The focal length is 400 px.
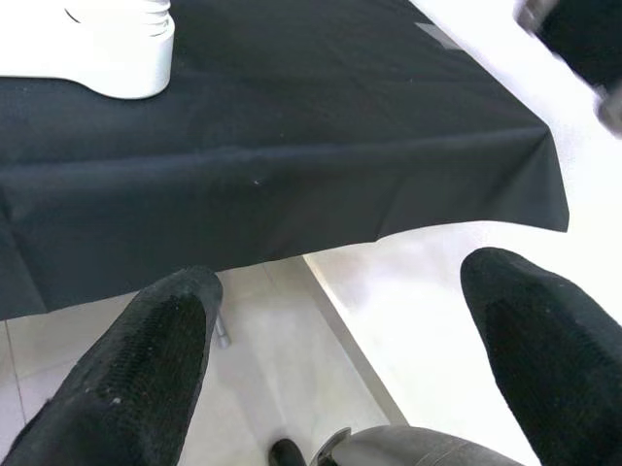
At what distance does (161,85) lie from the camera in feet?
0.85

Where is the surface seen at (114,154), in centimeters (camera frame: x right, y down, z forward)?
(-11.5, -4.4, 22.7)

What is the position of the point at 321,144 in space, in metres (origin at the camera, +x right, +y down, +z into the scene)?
(0.006, -0.065, 0.297)

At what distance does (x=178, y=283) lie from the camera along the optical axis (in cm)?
8.5

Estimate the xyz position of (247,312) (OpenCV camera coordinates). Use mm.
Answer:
(-169, 208, 1006)

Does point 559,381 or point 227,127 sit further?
point 227,127

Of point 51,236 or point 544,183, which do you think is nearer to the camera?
point 51,236

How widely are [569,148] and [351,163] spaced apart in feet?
1.19

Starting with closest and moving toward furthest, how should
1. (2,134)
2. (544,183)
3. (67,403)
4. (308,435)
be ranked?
(67,403)
(2,134)
(544,183)
(308,435)

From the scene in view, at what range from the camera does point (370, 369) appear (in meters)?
0.98

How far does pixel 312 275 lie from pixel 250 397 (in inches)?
14.47

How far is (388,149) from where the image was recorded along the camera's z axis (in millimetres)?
329

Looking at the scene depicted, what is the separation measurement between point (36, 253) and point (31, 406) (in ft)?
2.31

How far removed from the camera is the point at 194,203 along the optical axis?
258 millimetres

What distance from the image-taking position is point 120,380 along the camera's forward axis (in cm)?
6.1

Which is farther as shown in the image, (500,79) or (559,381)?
(500,79)

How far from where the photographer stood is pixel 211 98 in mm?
284

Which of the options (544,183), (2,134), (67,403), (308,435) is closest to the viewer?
(67,403)

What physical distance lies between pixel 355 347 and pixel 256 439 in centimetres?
32.5

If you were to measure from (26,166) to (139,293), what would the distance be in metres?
0.17

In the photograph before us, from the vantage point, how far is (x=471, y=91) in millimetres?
458

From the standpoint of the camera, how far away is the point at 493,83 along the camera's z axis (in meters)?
0.49

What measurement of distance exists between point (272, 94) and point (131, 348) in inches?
11.13
